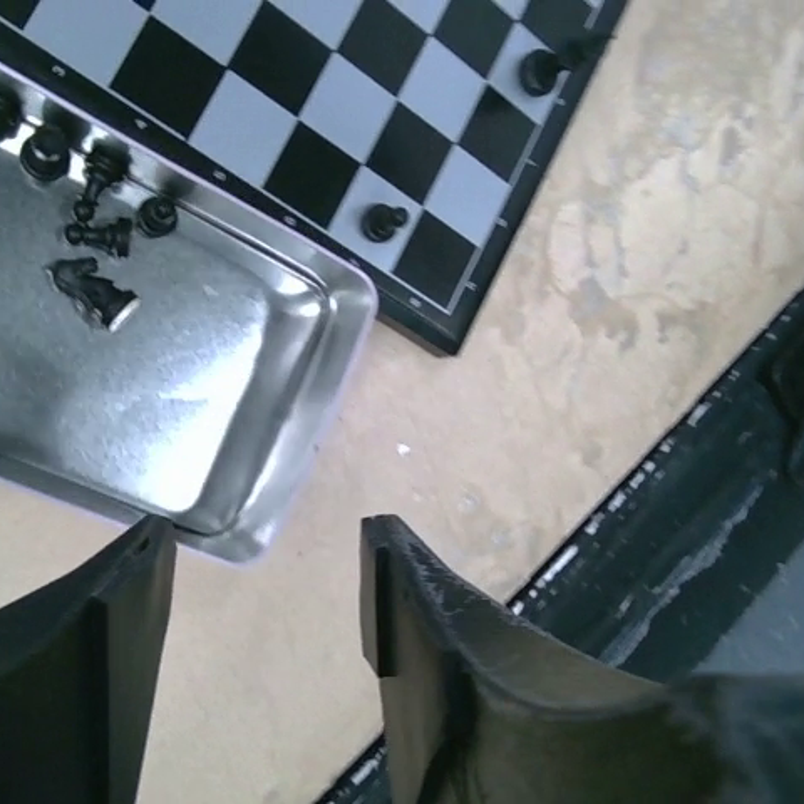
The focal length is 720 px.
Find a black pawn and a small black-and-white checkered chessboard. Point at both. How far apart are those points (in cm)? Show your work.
Black pawn: at (108, 238), depth ≈ 26.3 cm
Small black-and-white checkered chessboard: at (340, 104), depth ≈ 28.4 cm
Difference in the image plane ≈ 10.4 cm
Depth difference = 28.4 - 26.3 = 2.1 cm
Distance = √(difference in the image plane² + depth difference²) = √(10.4² + 2.1²) = 10.6 cm
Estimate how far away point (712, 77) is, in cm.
37.4
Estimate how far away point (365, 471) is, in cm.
31.8
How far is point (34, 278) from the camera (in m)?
0.262
